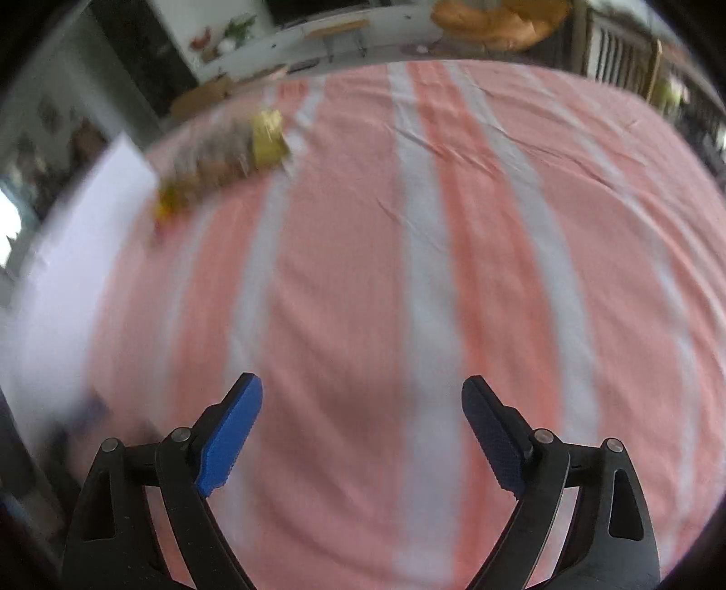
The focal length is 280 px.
[request] Estimate the true distance between the surface at (478, 513) and the surface at (250, 184). Measure in inches. Leave out the unit.
[reply] 10.6
[request] Which is closest to the camera between the surface at (288, 480) and the surface at (250, 184)?
[reply] surface at (288, 480)
[request] What's the depth to the surface at (277, 532)? Measure in inches. Leave out the unit.
[reply] 3.9
[request] How far back from the lens is the surface at (443, 251)? Measure in inches. Leave out the unit.
[reply] 5.7
